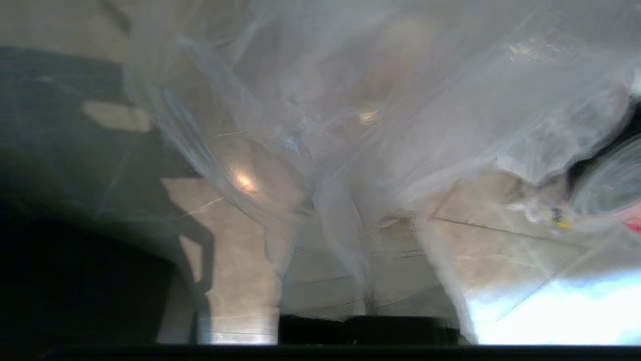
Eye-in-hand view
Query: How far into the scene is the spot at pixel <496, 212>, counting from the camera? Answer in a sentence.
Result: Relative to the camera, the spot at pixel <496, 212> sits at a depth of 527 mm.
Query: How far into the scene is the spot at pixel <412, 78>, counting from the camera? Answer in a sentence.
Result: Relative to the camera, the spot at pixel <412, 78> sits at a depth of 317 mm.
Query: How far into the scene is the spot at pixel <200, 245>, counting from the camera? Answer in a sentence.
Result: Relative to the camera, the spot at pixel <200, 245> sits at a depth of 489 mm.
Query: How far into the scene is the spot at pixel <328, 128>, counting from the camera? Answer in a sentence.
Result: Relative to the camera, the spot at pixel <328, 128> sits at a depth of 341 mm.
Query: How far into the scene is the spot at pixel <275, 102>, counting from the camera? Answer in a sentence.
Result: Relative to the camera, the spot at pixel <275, 102> sits at a depth of 315 mm.
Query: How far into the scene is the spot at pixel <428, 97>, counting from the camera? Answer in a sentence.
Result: Relative to the camera, the spot at pixel <428, 97> sits at a depth of 322 mm.
